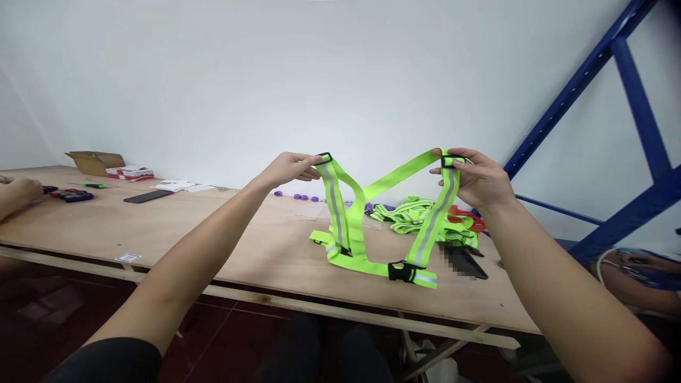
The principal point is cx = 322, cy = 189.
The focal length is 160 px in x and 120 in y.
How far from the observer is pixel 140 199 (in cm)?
72.9

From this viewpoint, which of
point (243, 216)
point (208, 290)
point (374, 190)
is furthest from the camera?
point (208, 290)

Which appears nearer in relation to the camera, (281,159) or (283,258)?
(281,159)

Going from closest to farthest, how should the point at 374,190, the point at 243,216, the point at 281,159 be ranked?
the point at 243,216, the point at 281,159, the point at 374,190

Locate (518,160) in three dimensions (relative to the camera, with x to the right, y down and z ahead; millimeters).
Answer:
(866, -173, 727)

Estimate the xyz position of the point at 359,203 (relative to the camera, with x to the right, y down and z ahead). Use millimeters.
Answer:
(86, 42, 384)

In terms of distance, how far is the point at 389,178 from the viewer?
350 millimetres

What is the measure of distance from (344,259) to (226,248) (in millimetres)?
301

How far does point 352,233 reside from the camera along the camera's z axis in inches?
15.54

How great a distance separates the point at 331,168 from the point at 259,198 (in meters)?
0.166

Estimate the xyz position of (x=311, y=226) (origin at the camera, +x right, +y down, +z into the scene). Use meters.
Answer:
(-0.041, 0.195, 0.662)

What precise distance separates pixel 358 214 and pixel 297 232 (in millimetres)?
310

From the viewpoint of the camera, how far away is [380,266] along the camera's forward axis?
0.444 meters

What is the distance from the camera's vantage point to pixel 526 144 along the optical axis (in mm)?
694

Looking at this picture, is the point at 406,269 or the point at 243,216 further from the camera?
the point at 406,269

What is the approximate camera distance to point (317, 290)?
1.252 ft

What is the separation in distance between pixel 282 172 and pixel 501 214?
13.90 inches

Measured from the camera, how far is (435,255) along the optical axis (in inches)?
24.52

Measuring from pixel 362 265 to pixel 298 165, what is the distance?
380 mm

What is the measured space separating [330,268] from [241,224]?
0.995 feet

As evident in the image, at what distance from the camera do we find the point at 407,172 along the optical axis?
33.4 centimetres

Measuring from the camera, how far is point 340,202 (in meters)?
0.379

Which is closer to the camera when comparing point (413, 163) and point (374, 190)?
point (413, 163)
